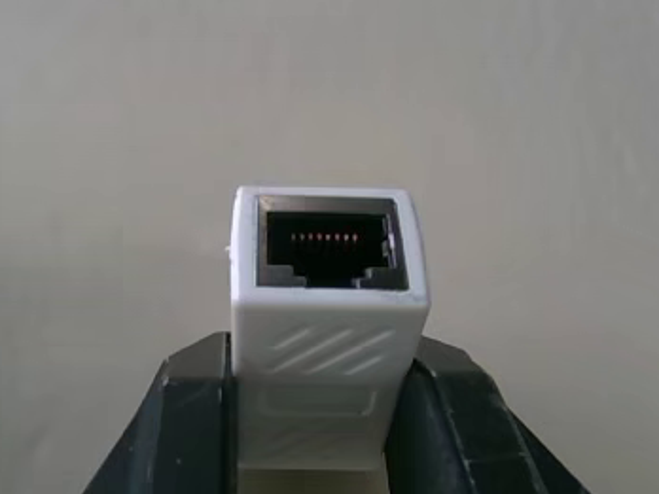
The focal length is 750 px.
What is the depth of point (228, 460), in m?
0.070
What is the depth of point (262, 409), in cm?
8.7
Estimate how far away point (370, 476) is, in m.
0.095
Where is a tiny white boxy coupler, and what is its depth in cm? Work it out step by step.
Pixel: (324, 317)
Edges: (232, 327), (423, 330)
Apparent span = sqrt((423 - 232)^2 + (330 - 327)^2) = 191 px
Physical span ≈ 2.0 cm
Distance = focal length * physical span / apparent span = 750 * 2.0 / 191 = 7.9 cm
